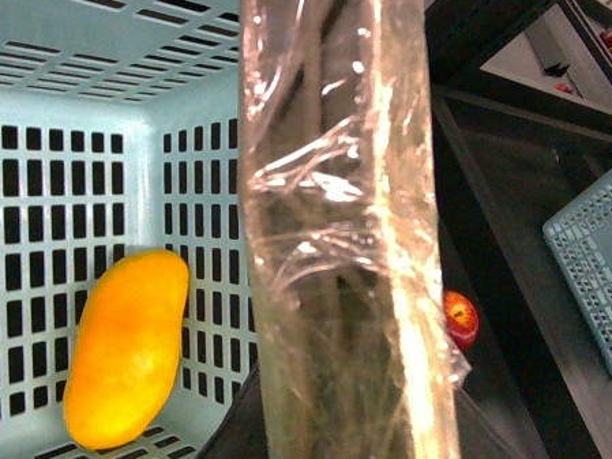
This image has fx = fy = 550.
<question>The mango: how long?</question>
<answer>About 116 millimetres</answer>
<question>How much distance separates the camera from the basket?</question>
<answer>About 230 millimetres</answer>
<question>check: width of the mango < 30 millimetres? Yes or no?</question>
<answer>No</answer>
